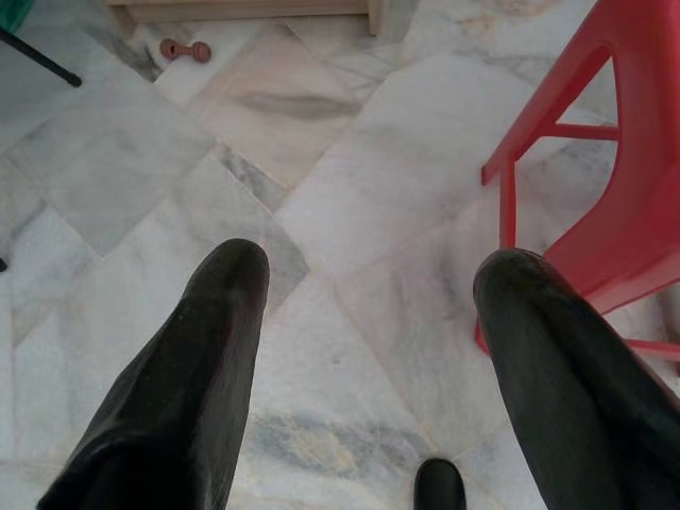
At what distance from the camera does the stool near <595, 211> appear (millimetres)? 349 mm
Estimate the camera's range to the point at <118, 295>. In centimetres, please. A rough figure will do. 77 cm
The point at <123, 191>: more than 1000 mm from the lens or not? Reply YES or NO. NO
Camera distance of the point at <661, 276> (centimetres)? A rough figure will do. 32 cm
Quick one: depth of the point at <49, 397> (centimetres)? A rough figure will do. 72 cm
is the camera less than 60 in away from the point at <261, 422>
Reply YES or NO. YES
